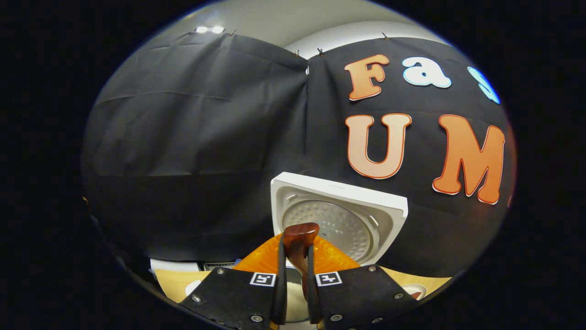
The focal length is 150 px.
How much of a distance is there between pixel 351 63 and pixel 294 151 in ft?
2.39

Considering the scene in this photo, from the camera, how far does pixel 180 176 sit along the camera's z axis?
0.46 meters

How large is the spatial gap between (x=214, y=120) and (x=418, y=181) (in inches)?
34.08

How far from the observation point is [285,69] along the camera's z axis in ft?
2.52

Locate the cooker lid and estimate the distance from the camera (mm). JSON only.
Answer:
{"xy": [339, 220], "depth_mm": 194}

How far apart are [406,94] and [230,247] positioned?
1224 mm

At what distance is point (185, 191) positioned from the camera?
0.48 metres

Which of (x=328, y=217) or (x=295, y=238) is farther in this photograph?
(x=328, y=217)

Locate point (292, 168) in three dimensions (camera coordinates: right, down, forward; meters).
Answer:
(-0.010, 0.001, 0.847)

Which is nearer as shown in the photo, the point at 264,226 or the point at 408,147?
the point at 408,147

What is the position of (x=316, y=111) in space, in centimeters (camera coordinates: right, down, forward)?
(13.4, -40.1, 83.6)

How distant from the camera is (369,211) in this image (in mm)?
161

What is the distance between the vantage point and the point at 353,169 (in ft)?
2.21

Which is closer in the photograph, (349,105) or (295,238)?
(295,238)

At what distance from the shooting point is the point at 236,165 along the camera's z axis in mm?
625

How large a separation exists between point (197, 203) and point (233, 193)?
0.18 metres

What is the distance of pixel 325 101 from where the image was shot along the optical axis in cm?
80.5

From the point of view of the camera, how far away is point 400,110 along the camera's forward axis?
440 mm
